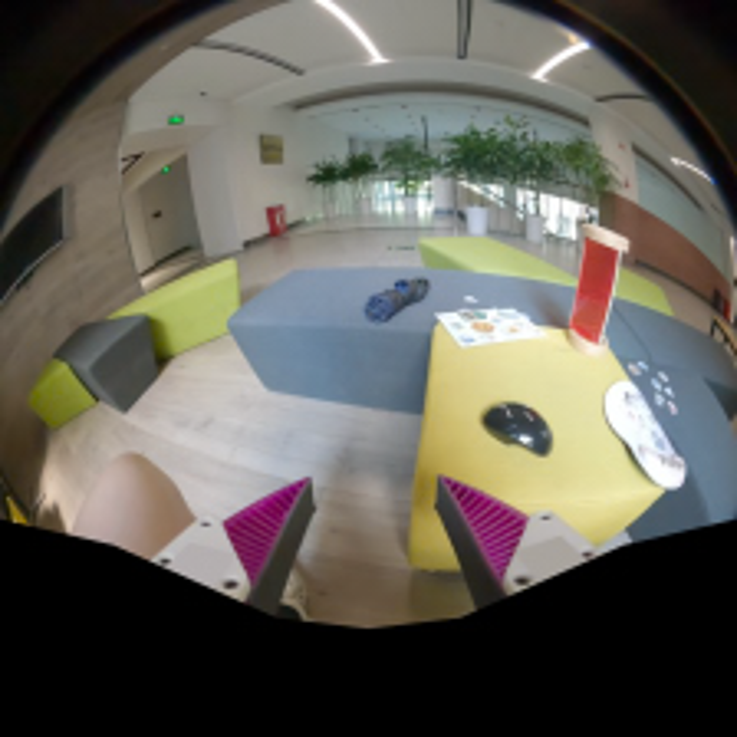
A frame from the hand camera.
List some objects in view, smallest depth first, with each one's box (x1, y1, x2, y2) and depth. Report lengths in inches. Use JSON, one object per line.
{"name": "yellow ottoman", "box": [408, 326, 665, 569], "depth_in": 9.9}
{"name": "black computer mouse", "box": [484, 401, 553, 457], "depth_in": 12.6}
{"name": "dark blue folded umbrella", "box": [365, 280, 428, 322], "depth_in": 27.6}
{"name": "dark gray ottoman", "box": [227, 267, 648, 415], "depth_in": 31.4}
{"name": "green bench", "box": [418, 237, 674, 316], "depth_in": 47.6}
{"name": "yellow ottoman", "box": [109, 260, 240, 359], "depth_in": 54.0}
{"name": "green potted plant", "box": [517, 122, 563, 243], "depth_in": 107.8}
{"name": "green potted plant", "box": [441, 125, 500, 237], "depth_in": 116.0}
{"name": "red fire extinguisher box", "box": [267, 204, 286, 237], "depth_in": 185.4}
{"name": "green potted plant", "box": [382, 138, 434, 214], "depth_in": 192.6}
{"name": "green potted plant", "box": [342, 151, 378, 214], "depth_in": 208.8}
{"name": "green potted plant", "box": [306, 158, 342, 217], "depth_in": 215.3}

